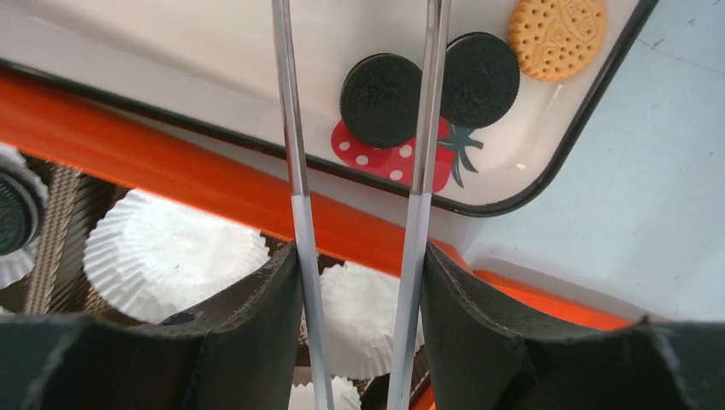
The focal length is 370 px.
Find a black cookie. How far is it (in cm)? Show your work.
Position in the image: (481, 77)
Opposite edges: (476, 127), (486, 33)
Size in the image = √((486 − 476)² + (127 − 33)²) = 95 px
Actual size ≈ 4.5 cm
Depth = focal length × actual size / size in the image = 370 × 4.5 / 95 = 17.5 cm
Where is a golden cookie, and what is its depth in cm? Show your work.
Position in the image: (557, 27)
Opposite edges: (509, 40), (602, 40)
Size in the image = 602 − 509 = 93 px
Actual size ≈ 4.8 cm
Depth = focal length × actual size / size in the image = 370 × 4.8 / 93 = 19.1 cm
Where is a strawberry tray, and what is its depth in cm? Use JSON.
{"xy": [172, 61], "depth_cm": 17.1}
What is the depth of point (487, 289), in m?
0.095
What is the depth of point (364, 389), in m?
0.258
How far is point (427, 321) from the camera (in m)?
0.124
